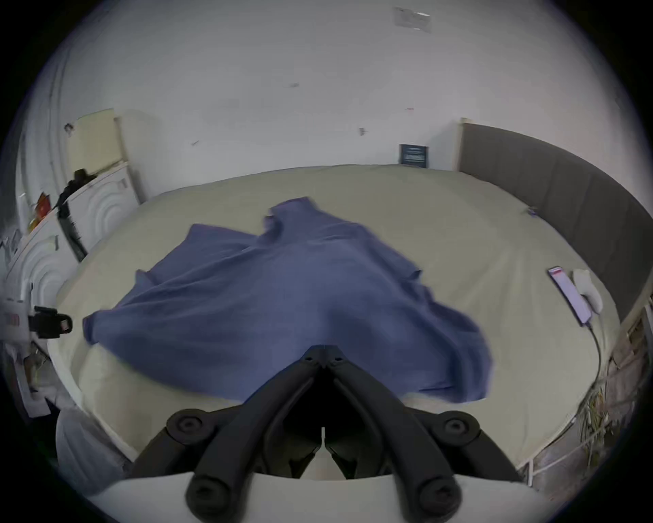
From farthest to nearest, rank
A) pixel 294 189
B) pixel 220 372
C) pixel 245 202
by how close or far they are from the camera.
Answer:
pixel 294 189 → pixel 245 202 → pixel 220 372

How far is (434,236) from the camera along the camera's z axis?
38.2 centimetres

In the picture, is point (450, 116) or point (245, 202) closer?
point (245, 202)

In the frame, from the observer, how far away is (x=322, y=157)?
96.3 cm

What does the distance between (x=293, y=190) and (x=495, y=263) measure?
64.7 cm

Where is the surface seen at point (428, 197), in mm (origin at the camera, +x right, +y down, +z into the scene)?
(349, -220, 580)

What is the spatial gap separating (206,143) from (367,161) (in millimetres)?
953

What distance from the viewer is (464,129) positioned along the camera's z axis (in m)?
0.733

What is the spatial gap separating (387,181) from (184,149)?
120.4 cm

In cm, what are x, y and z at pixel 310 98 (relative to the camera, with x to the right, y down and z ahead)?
(-8.4, -84.0, 76.2)

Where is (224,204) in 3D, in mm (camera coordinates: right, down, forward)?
(-360, -201, 601)

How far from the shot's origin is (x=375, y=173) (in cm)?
86.7

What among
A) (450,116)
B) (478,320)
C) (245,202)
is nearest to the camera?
(478,320)

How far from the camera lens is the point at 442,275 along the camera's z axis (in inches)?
11.45

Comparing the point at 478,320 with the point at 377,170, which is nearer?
the point at 478,320

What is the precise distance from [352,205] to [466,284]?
358 millimetres

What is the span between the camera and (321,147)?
929 mm

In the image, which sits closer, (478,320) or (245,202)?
(478,320)

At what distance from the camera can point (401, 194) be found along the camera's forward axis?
597 millimetres

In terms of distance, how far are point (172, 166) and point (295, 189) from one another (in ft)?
3.280

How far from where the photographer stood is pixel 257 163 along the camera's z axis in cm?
96.5

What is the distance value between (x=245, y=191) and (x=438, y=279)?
745 mm

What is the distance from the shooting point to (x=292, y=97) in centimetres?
75.3
